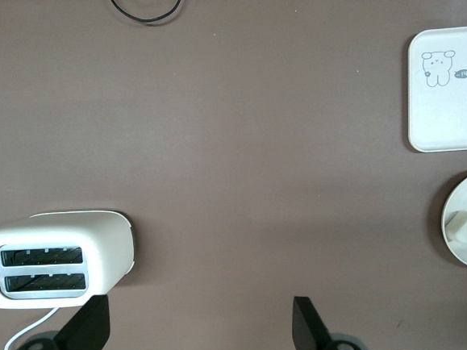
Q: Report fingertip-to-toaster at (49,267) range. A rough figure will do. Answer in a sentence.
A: It measures 435 mm.
